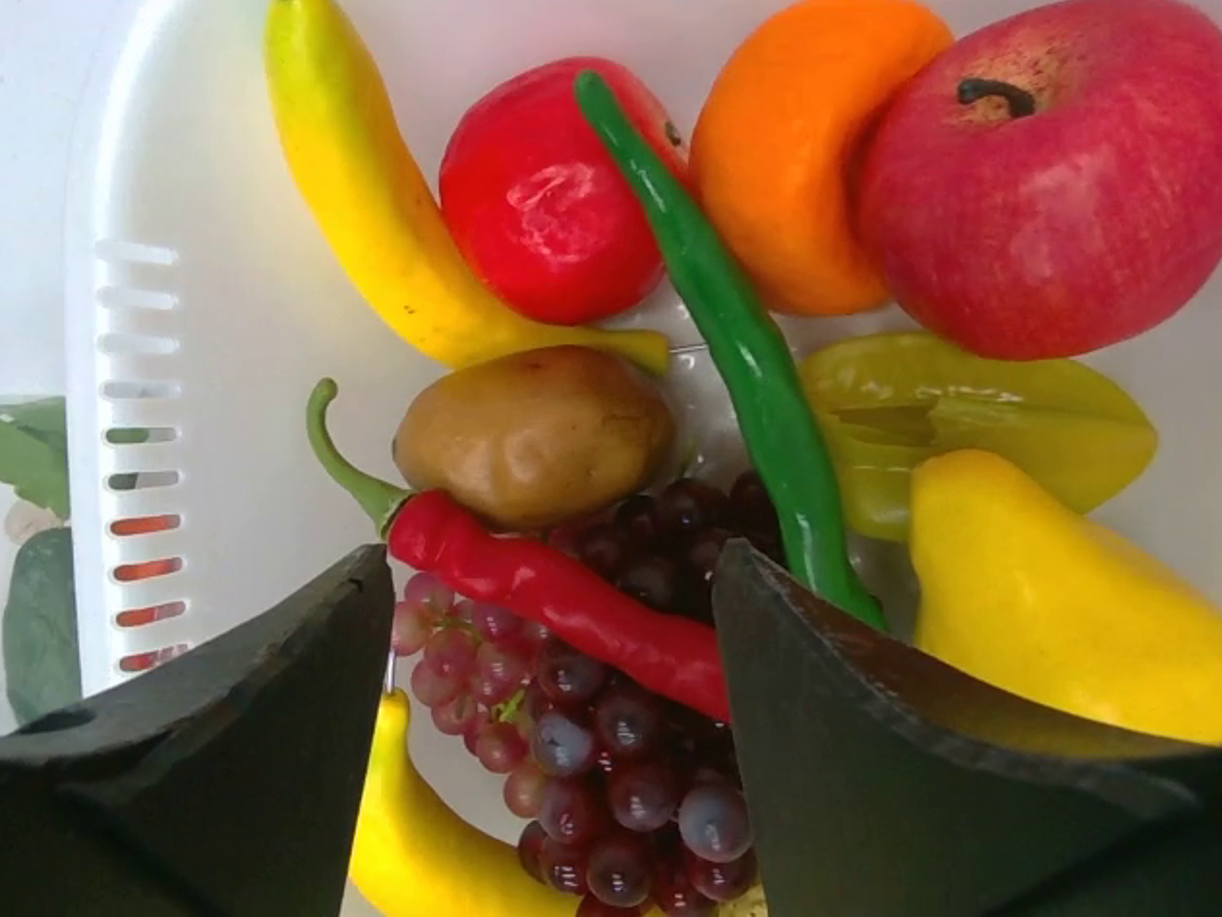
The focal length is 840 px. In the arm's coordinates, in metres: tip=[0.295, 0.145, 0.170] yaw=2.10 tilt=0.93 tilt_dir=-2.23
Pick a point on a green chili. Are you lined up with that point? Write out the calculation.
Green chili: pixel (726, 318)
Where the gripper would land if lowered vertically: (724, 506)
Offset right in the image ≈ 0.007 m
Offset up in the image ≈ 0.052 m
Image right, in the arm's axes = (cos(yaw), sin(yaw)) = (cos(2.10), sin(2.10)) = (-0.505, 0.863)
Image up, in the arm's axes = (-sin(yaw), cos(yaw)) = (-0.863, -0.505)
Move = offset right × image right + offset up × image up = 0.007 × (-0.505, 0.863) + 0.052 × (-0.863, -0.505) = (-0.048, -0.020) m
Goal = tip + move = (0.295, 0.145) + (-0.048, -0.020) = (0.247, 0.125) m
Length of the move = √((-0.048)² + (-0.020)²) = 0.052 m
Lined up (within 0.02 m)? 0.052 ≥ 0.02, so no
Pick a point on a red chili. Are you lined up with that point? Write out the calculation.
Red chili: pixel (552, 591)
Where the gripper would land if lowered vertically: (724, 506)
Offset right in the image ≈ -0.039 m
Offset up in the image ≈ -0.023 m
Image right, in the arm's axes = (cos(yaw), sin(yaw)) = (cos(2.10), sin(2.10)) = (-0.505, 0.863)
Image up, in the arm's axes = (-sin(yaw), cos(yaw)) = (-0.863, -0.505)
Move = offset right × image right + offset up × image up = -0.039 × (-0.505, 0.863) + (-0.023) × (-0.863, -0.505) = (0.040, -0.022) m
Goal = tip + move = (0.295, 0.145) + (0.040, -0.022) = (0.335, 0.123) m
Length of the move = √(0.040² + (-0.022)²) = 0.046 m
Lined up (within 0.02 m)? 0.046 ≥ 0.02, so no
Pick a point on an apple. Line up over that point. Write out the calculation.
Apple: pixel (1054, 163)
Where the gripper would land if lowered vertically: (724, 506)
Offset right in the image ≈ 0.081 m
Offset up in the image ≈ 0.075 m
Image right, in the arm's axes = (cos(yaw), sin(yaw)) = (cos(2.10), sin(2.10)) = (-0.505, 0.863)
Image up, in the arm's axes = (-sin(yaw), cos(yaw)) = (-0.863, -0.505)
Move = offset right × image right + offset up × image up = 0.081 × (-0.505, 0.863) + 0.075 × (-0.863, -0.505) = (-0.106, 0.032) m
Goal = tip + move = (0.295, 0.145) + (-0.106, 0.032) = (0.189, 0.177) m
Length of the move = √((-0.106)² + 0.032²) = 0.111 m
Already lined up (within 0.02 m)? 0.111 ≥ 0.02, so no
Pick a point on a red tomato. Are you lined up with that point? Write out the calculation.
Red tomato: pixel (552, 192)
Where the gripper would land if lowered vertically: (724, 506)
Offset right in the image ≈ -0.043 m
Offset up in the image ≈ 0.091 m
Image right, in the arm's axes = (cos(yaw), sin(yaw)) = (cos(2.10), sin(2.10)) = (-0.505, 0.863)
Image up, in the arm's axes = (-sin(yaw), cos(yaw)) = (-0.863, -0.505)
Move = offset right × image right + offset up × image up = -0.043 × (-0.505, 0.863) + 0.091 × (-0.863, -0.505) = (-0.057, -0.083) m
Goal = tip + move = (0.295, 0.145) + (-0.057, -0.083) = (0.238, 0.062) m
Length of the move = √((-0.057)² + (-0.083)²) = 0.101 m
Lined up (within 0.02 m)? 0.101 ≥ 0.02, so no
